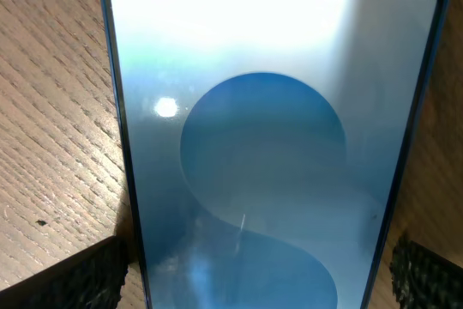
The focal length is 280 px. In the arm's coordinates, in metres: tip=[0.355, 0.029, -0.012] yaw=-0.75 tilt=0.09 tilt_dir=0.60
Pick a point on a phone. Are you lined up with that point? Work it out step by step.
Phone: pixel (269, 87)
Spot straight below the gripper: (260, 252)
Error right in the image ≈ 0.001 m
Error up in the image ≈ 0.056 m
Image right, in the arm's axes = (cos(yaw), sin(yaw)) = (cos(-0.75), sin(-0.75)) = (0.732, -0.682)
Image up, in the arm's axes = (-sin(yaw), cos(yaw)) = (0.682, 0.732)
Move = error right * image right + error up * image up = 0.001 * (0.732, -0.682) + 0.056 * (0.682, 0.732) = (0.039, 0.040) m
New position = tip + move = (0.355, 0.029) + (0.039, 0.040) = (0.394, 0.069) m
Distance to move = sqrt(0.039^2 + 0.040^2) = 0.056 m
Lined up (within 0.02 m)? 0.056 >= 0.02, so no
